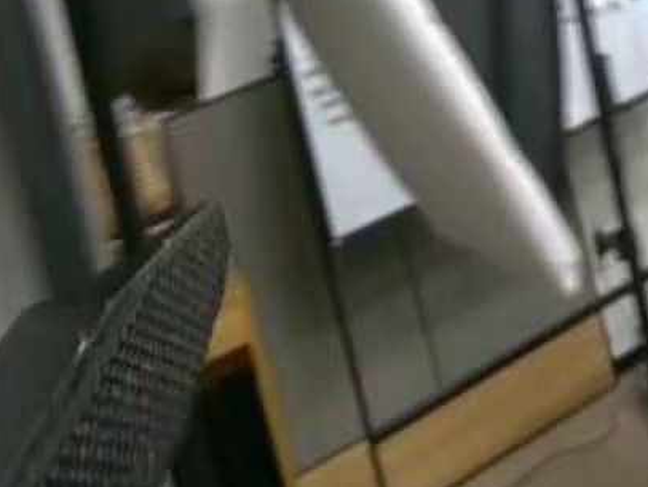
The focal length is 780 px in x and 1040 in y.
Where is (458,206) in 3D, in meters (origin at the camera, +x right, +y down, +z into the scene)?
(0.139, -0.027, 0.789)

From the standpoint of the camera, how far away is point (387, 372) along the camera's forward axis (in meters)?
2.338

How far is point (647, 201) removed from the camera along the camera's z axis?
84.38 inches

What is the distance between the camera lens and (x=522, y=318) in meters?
2.217

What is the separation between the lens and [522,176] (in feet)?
2.211

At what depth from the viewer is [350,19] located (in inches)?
28.95

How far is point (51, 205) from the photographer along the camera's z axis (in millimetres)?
637

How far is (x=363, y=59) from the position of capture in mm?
769

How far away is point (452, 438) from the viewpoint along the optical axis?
2318 millimetres

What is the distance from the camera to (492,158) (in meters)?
0.672
